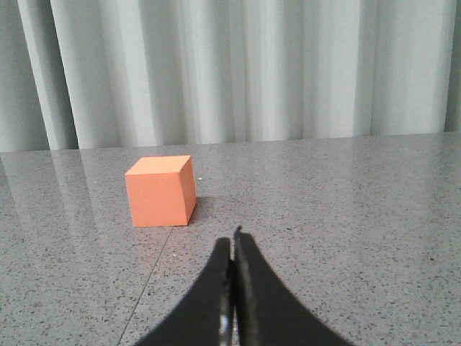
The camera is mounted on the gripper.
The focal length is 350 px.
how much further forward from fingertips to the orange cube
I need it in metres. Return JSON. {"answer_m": 0.245}
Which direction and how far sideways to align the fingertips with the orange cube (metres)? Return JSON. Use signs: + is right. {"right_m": -0.078}
